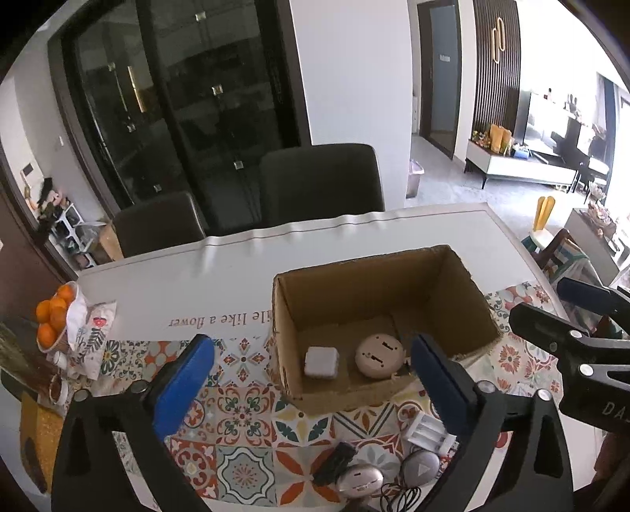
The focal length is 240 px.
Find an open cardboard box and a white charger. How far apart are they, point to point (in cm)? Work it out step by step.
Open cardboard box: pixel (377, 276), depth ≈ 30.8 cm
White charger: pixel (321, 362), depth ≈ 32.2 cm
Difference across the image ≈ 14.1 cm
Depth difference = 32.2 - 30.8 = 1.4 cm
Distance = √(difference across the image² + depth difference²) = √(14.1² + 1.4²) = 14.2 cm
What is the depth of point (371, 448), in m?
0.26
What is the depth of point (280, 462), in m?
0.26
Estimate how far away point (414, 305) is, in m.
0.38
